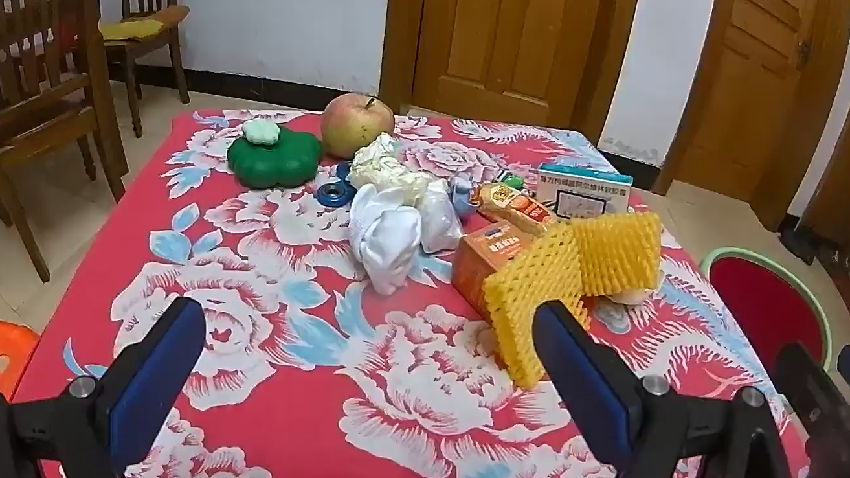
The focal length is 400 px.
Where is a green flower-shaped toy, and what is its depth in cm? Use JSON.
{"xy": [291, 160], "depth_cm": 36.4}
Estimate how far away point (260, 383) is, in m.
0.204
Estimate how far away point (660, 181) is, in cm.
146.3
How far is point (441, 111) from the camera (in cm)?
192.3
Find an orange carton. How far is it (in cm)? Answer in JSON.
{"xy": [485, 251], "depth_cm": 24.7}
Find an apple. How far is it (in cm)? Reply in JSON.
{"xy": [352, 120], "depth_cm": 37.8}
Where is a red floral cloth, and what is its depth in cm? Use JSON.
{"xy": [349, 435], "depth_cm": 18.2}
